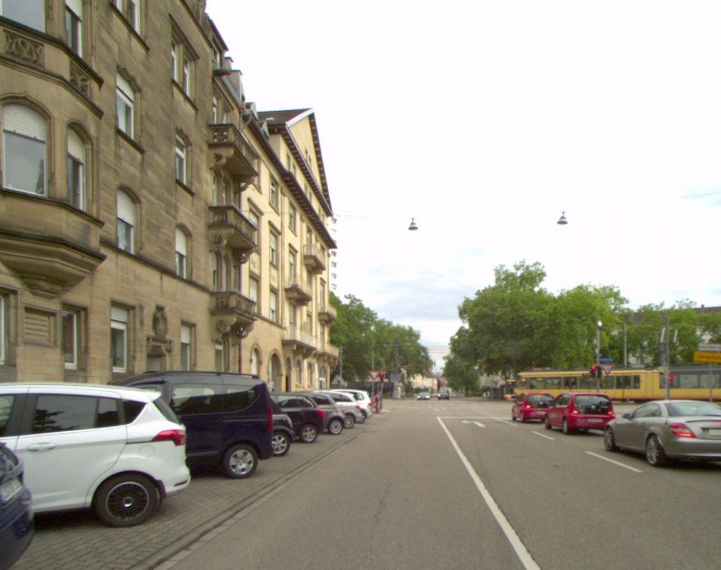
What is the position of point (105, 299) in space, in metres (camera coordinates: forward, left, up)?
(14.97, 7.29, -0.54)

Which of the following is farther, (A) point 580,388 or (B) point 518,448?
(A) point 580,388

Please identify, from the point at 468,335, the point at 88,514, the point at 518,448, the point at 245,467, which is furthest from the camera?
the point at 468,335

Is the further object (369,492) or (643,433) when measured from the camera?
(643,433)

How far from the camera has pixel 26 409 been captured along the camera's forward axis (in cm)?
510

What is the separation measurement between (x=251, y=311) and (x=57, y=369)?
11569 millimetres

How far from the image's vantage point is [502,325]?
226ft

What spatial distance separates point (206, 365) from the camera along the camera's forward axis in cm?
2092

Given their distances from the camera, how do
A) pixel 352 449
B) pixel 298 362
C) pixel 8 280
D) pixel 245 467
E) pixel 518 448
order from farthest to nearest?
pixel 298 362 > pixel 352 449 > pixel 518 448 > pixel 8 280 > pixel 245 467

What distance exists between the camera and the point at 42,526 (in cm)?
475

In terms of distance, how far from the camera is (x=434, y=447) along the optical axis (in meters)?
13.9

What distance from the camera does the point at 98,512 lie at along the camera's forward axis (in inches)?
196

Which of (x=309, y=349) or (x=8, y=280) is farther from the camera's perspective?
(x=309, y=349)

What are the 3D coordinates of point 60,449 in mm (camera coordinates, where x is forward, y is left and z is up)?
(5031, 3081, -1700)

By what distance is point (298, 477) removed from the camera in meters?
9.28

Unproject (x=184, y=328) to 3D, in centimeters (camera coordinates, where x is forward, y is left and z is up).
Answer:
(1973, 680, -182)

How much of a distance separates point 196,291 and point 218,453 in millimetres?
13621

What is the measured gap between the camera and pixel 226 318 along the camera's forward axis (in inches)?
856

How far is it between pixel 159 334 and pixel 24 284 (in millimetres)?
6237

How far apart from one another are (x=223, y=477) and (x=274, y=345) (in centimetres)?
2149

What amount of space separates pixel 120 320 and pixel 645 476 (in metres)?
14.9

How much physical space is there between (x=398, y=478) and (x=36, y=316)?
9.61 meters

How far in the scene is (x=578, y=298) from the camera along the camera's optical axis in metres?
70.7
